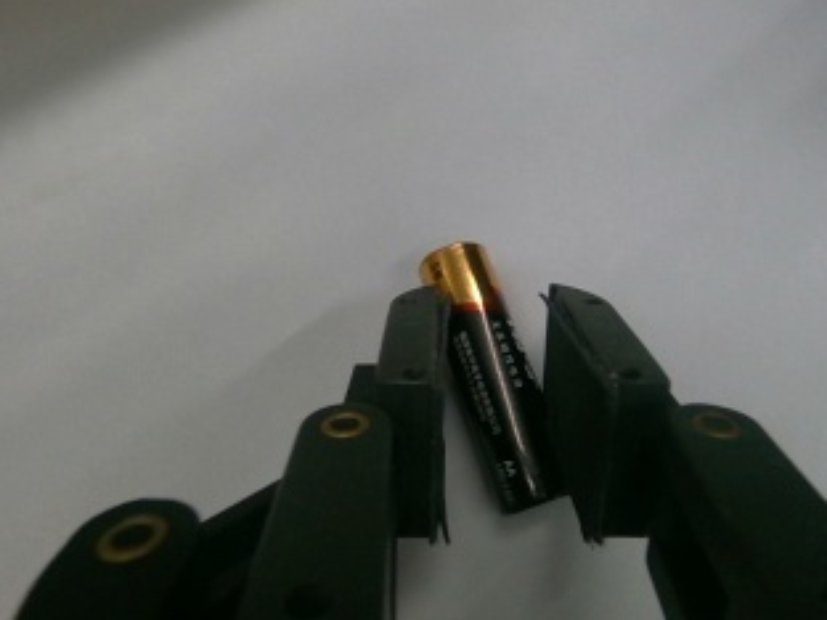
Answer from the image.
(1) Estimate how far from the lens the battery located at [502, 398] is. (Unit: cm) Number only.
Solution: 8.9
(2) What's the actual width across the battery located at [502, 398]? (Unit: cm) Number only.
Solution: 1.2
